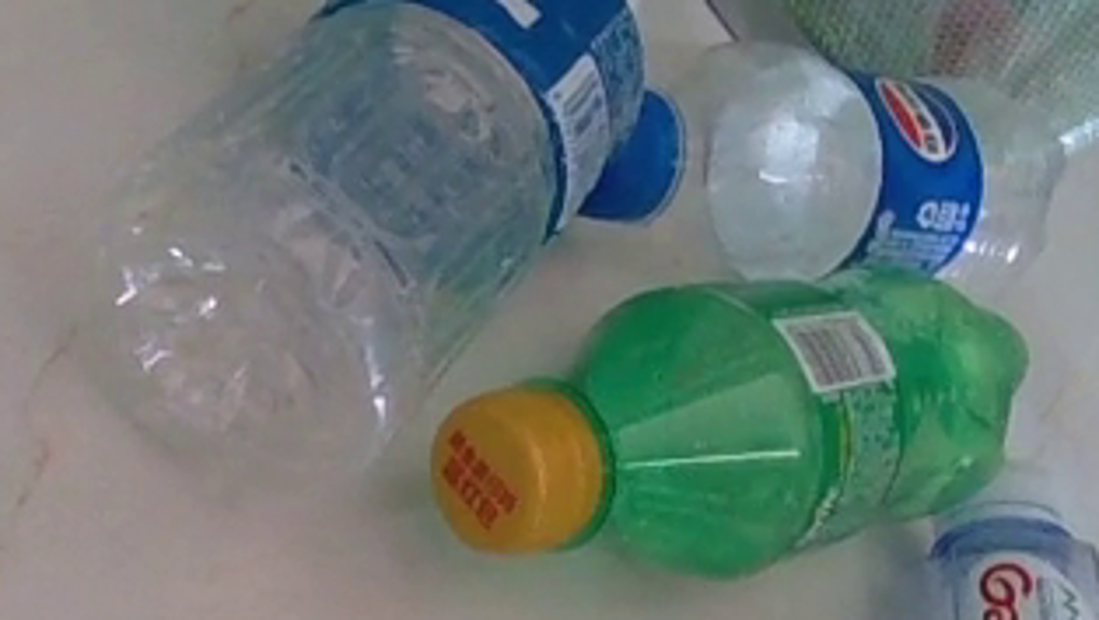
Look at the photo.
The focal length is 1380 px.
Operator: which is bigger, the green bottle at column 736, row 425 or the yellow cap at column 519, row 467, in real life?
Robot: the green bottle
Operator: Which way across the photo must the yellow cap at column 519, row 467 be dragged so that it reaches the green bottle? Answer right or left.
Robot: right
